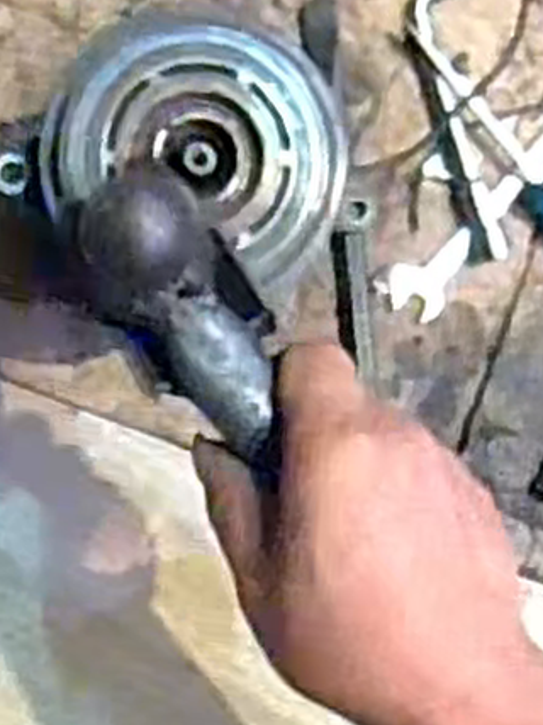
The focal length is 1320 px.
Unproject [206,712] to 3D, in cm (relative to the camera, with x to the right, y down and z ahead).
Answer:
(-3.4, 18.4, 68.0)

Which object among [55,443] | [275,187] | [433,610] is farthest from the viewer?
[55,443]

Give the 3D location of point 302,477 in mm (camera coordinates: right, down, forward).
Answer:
(9, 33, 379)

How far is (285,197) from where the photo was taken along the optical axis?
1.674 feet

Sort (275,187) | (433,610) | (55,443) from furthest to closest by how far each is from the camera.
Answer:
(55,443), (275,187), (433,610)

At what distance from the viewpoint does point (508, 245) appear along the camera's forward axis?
0.689 m

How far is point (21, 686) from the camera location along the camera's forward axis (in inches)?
25.76

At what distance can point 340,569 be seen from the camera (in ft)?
1.206

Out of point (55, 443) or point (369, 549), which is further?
point (55, 443)

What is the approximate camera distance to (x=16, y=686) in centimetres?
65.4

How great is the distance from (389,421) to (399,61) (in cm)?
33.7

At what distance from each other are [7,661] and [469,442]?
0.264 metres

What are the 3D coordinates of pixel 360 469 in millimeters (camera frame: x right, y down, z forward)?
(25, 30, 374)

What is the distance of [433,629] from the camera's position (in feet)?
1.188

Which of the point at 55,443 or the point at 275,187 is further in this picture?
the point at 55,443

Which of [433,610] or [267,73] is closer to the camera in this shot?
[433,610]

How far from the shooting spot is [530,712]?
1.161 ft

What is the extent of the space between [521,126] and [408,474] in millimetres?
360

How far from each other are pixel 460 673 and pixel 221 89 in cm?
25.0

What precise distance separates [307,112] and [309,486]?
0.622 feet

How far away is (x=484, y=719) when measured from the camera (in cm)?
35.1

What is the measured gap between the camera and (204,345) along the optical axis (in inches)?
16.09
